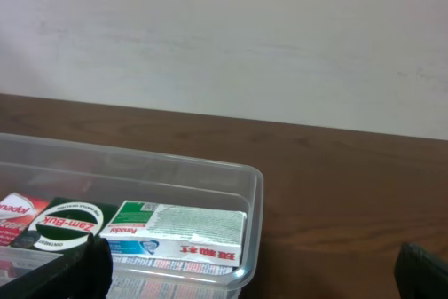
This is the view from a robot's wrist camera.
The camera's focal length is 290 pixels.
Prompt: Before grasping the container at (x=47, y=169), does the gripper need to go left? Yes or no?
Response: yes

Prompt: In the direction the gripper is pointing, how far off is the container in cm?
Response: 18.8 cm

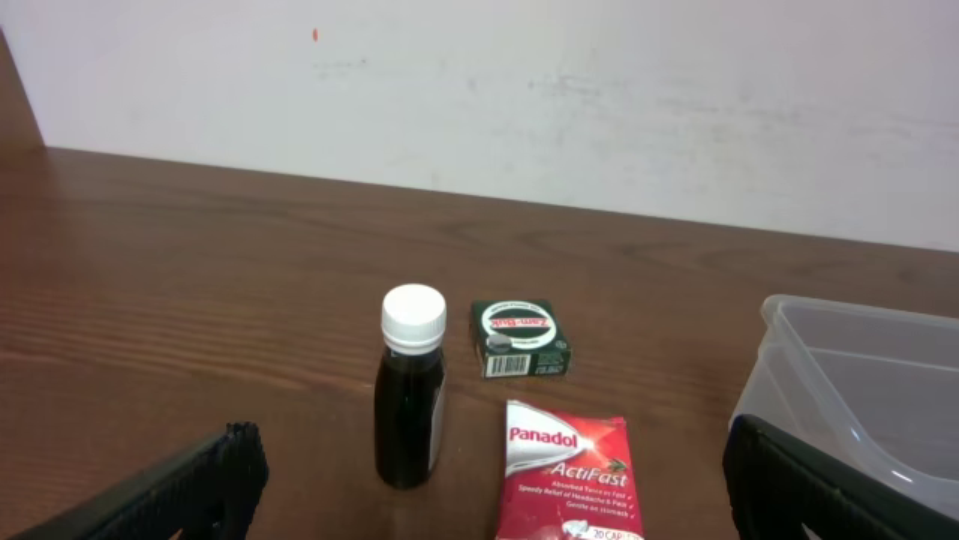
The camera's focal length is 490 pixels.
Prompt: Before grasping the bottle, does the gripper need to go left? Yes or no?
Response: yes

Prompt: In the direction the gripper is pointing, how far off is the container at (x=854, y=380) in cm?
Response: 17.9 cm

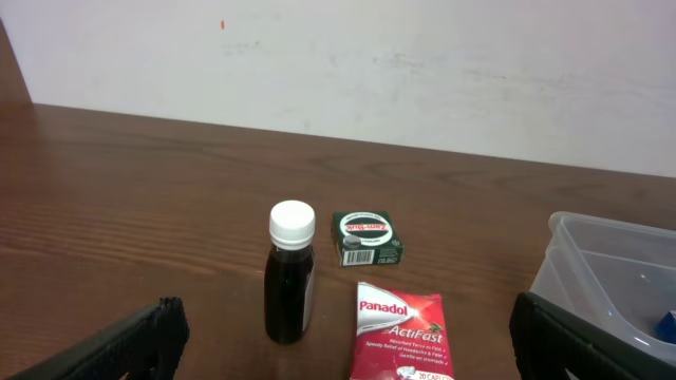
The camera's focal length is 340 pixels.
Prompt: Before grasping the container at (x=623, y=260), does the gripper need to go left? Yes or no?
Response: no

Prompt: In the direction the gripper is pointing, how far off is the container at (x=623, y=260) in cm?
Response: 17.7 cm

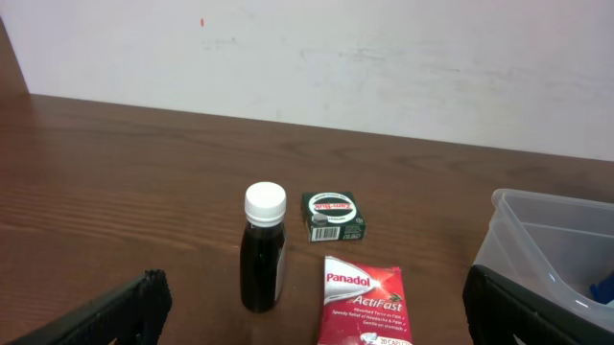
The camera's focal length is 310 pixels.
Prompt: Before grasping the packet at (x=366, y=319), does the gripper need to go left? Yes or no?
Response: no

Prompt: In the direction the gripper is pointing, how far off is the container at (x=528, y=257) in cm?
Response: 11.4 cm

